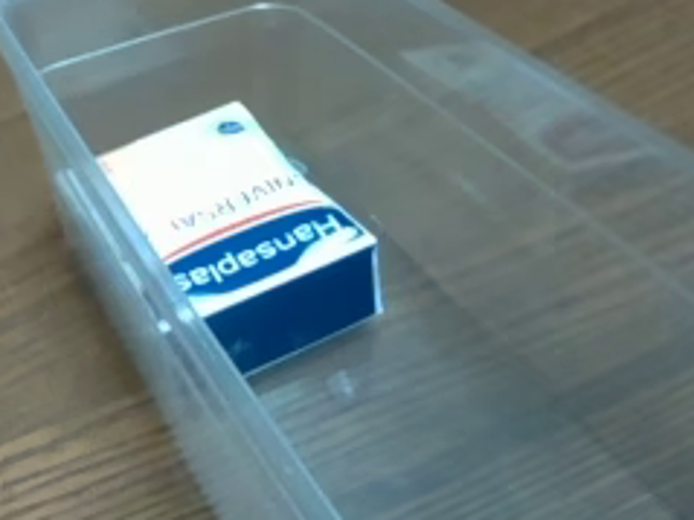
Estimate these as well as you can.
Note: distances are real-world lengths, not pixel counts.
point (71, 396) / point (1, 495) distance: 4.4 cm.
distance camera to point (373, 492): 28.6 cm.
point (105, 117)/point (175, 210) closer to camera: Point (175, 210).
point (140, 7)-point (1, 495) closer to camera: Point (1, 495).
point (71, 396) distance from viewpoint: 31.4 cm.
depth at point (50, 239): 38.1 cm.
